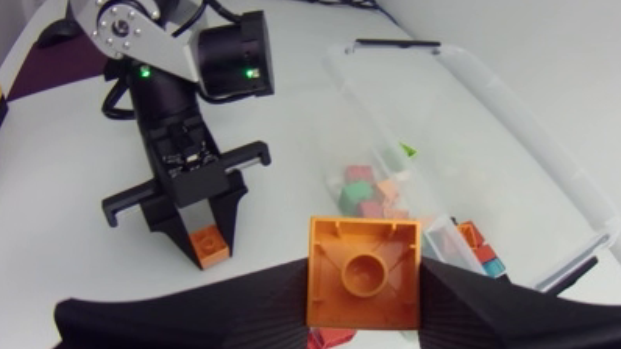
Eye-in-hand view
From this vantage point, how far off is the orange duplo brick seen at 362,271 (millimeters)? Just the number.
99

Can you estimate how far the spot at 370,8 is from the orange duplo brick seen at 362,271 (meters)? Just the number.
0.934

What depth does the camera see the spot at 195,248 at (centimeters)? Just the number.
32.9

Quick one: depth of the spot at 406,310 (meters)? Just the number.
0.091

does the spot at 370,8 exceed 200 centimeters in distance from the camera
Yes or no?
No

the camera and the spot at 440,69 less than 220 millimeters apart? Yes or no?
No

